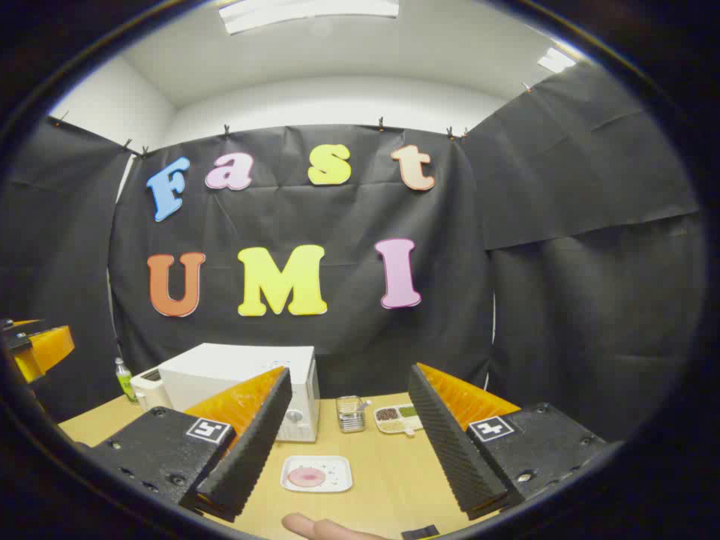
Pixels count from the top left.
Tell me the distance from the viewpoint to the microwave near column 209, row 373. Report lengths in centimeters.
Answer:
The microwave near column 209, row 373 is at a depth of 53.7 cm.
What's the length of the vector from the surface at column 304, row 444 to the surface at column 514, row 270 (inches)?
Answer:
Taking depth into account, the surface at column 304, row 444 and the surface at column 514, row 270 are 45.7 in apart.
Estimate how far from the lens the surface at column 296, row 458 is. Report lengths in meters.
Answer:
The range from the camera to the surface at column 296, row 458 is 0.463 m.
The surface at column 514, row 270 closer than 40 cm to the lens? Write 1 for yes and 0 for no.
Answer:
0
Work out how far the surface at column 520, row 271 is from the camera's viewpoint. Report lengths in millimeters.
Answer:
Looking through the camera, the surface at column 520, row 271 is about 950 mm away.
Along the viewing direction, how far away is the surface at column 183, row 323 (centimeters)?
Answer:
From the lens, the surface at column 183, row 323 is about 91.2 cm away.
